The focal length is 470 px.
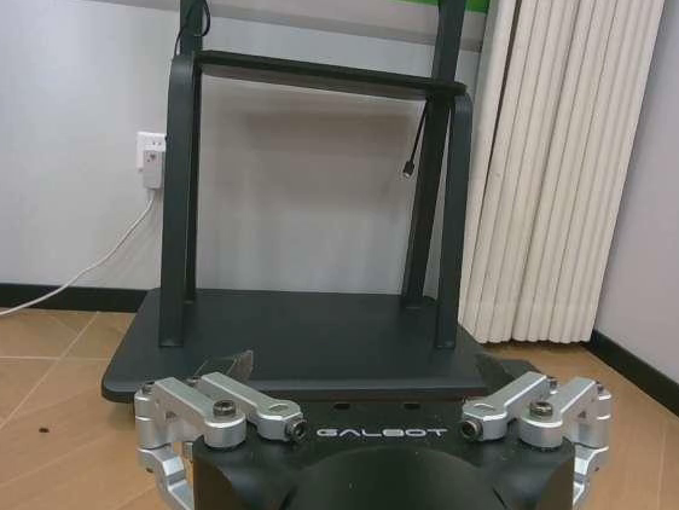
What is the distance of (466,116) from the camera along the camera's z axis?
899mm

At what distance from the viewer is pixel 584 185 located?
3.514ft

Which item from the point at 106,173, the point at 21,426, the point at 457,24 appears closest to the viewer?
the point at 21,426

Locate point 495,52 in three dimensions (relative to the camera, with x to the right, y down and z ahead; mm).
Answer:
(327, -424, 979)

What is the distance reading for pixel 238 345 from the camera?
86.5 centimetres

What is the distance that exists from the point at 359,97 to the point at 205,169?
39.1 cm

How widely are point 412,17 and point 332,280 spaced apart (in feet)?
2.117

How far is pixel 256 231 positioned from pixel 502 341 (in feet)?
2.138

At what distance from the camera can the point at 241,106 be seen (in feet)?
3.469

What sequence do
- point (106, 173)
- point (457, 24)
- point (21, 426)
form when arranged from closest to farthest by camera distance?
point (21, 426)
point (457, 24)
point (106, 173)

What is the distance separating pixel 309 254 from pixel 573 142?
25.89 inches

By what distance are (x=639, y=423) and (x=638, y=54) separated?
77.3 cm

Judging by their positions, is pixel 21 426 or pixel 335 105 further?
pixel 335 105

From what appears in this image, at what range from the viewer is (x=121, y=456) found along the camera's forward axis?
686mm

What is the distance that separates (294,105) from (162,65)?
0.960 ft

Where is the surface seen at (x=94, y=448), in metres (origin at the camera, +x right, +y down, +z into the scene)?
(-0.360, 0.286, 0.694)

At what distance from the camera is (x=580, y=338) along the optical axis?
3.864 feet

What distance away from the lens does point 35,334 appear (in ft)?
3.261

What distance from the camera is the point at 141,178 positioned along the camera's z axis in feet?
3.510

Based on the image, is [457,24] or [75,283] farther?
[75,283]

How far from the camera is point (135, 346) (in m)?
0.820

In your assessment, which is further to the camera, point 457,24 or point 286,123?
point 286,123

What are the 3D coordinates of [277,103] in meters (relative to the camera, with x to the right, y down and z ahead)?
(-0.140, -0.343, 1.065)
